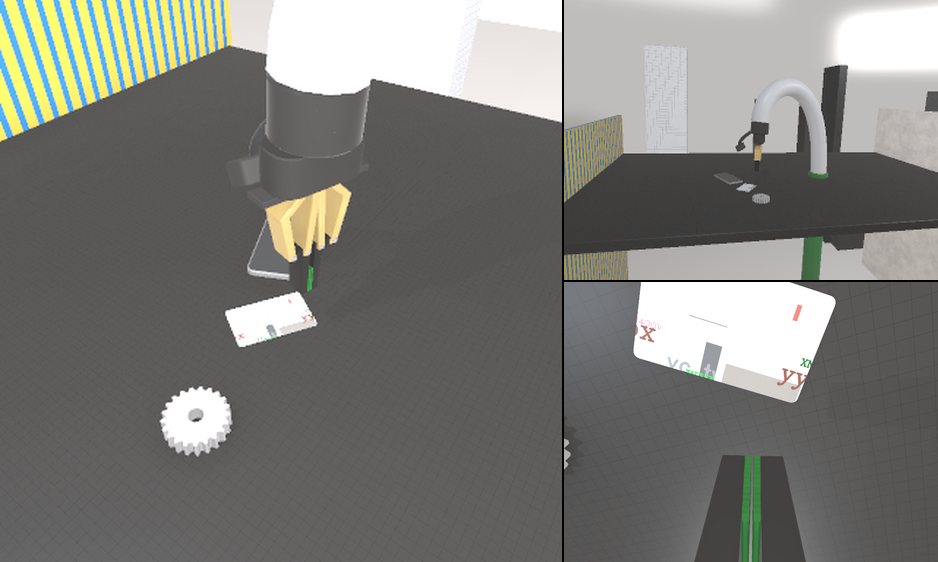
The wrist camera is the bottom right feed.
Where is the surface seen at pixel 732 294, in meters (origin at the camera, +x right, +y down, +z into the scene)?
(-0.008, -0.057, 0.135)

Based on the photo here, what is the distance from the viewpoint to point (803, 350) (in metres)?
0.145

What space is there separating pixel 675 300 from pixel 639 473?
0.344 ft

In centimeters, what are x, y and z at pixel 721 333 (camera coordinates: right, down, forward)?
(-1.4, -4.2, 14.3)

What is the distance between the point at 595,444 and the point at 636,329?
7.6 cm

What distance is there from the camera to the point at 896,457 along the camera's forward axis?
0.172 meters

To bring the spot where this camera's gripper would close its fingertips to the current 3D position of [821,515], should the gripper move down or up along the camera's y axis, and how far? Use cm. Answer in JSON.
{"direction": "down", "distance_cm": 4.1}

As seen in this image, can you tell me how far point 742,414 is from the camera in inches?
6.44

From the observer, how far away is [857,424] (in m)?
0.163

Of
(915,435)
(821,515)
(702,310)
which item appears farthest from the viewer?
(821,515)

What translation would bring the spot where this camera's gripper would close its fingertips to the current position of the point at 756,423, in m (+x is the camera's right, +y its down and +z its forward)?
(0.003, -0.018, 0.065)

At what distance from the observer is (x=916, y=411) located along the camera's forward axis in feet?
0.518

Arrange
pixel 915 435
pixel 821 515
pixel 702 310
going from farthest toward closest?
pixel 821 515 → pixel 915 435 → pixel 702 310

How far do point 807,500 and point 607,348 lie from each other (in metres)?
0.142

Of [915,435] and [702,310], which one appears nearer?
[702,310]

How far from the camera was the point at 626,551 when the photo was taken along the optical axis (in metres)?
0.218

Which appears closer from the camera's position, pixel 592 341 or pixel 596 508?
pixel 592 341

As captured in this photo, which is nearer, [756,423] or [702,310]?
[702,310]

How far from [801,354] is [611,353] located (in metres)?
0.095

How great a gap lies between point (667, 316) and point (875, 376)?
105 millimetres

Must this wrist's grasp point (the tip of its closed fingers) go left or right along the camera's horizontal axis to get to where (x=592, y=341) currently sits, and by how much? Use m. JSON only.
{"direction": "left", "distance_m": 0.078}

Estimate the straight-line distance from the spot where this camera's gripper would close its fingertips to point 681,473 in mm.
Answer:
95

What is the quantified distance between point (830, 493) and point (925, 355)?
3.65 inches

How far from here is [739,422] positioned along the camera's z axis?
16.6cm

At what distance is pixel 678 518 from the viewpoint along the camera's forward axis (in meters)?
0.201

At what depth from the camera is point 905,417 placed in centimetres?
16.0

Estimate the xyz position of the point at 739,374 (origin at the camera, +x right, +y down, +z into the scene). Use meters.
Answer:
(-0.006, -0.024, 0.153)
